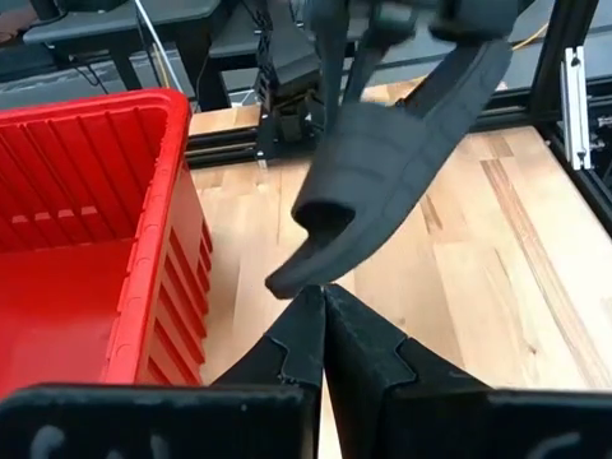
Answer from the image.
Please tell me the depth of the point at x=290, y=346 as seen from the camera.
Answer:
70 mm, roughly.
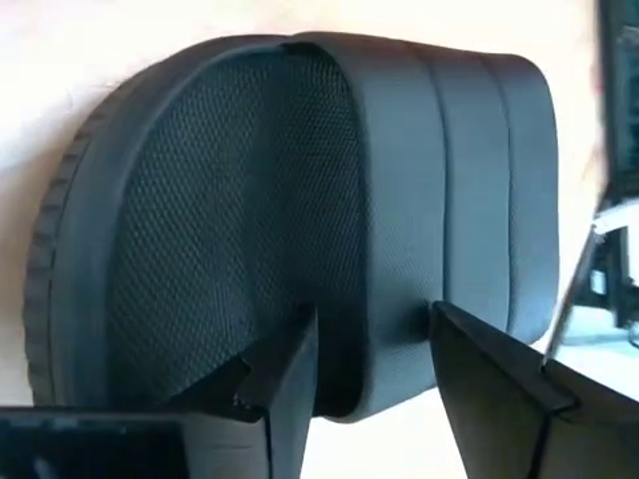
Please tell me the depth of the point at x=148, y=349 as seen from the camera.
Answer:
84 mm, roughly.
